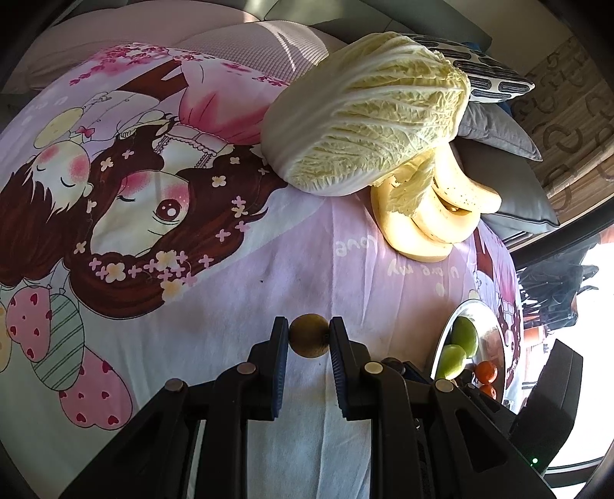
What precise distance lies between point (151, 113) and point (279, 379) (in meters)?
0.261

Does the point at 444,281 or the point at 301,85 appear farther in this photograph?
the point at 444,281

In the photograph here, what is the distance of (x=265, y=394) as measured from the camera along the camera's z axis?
0.232ft

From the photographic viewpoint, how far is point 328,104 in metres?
0.121

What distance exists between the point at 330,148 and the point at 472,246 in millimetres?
348

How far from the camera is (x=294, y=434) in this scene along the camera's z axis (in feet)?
0.469

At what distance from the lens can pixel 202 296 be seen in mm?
151

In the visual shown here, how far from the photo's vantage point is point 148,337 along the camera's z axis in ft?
0.413

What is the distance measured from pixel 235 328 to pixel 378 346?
0.416 ft

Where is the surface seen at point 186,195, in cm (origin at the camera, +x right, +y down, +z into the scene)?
(-9.6, -5.5, 16.5)

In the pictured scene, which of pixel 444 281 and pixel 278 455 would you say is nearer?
pixel 278 455

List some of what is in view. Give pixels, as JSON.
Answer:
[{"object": "patterned brown wall", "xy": [567, 127]}]

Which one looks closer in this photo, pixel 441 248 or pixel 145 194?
pixel 145 194

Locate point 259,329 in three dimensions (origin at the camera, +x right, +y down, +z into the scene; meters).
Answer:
(-0.033, 0.047, 0.162)

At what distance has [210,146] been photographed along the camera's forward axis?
0.187 m

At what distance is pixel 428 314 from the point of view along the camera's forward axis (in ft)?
0.779

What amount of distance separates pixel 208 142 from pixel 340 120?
0.432 feet

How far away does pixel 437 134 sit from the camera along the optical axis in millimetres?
117
